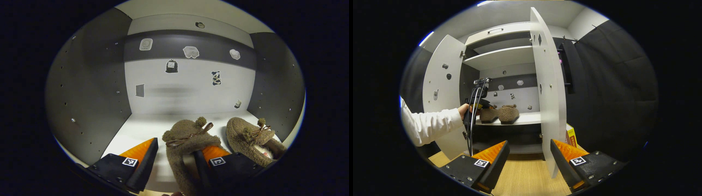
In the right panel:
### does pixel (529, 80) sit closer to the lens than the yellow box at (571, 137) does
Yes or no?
no

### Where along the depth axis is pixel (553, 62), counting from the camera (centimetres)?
approximately 13.3 cm

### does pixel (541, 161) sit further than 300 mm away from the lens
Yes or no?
yes

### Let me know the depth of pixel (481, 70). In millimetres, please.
approximately 658 mm

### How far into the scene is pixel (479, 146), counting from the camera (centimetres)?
approximately 44.0 cm

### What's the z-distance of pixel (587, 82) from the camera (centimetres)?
approximately 76.2 cm

